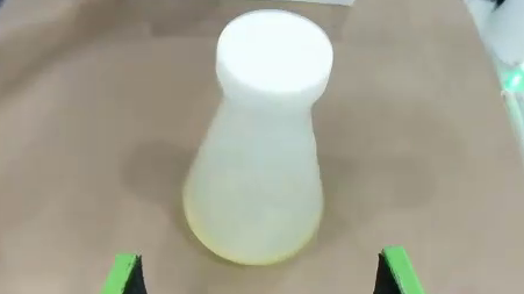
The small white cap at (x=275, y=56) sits 17.9 cm from the camera.
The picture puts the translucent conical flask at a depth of 22.7 cm.
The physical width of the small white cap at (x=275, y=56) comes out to 5.0 cm.
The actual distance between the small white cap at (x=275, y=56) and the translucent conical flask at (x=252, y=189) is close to 7.9 cm.
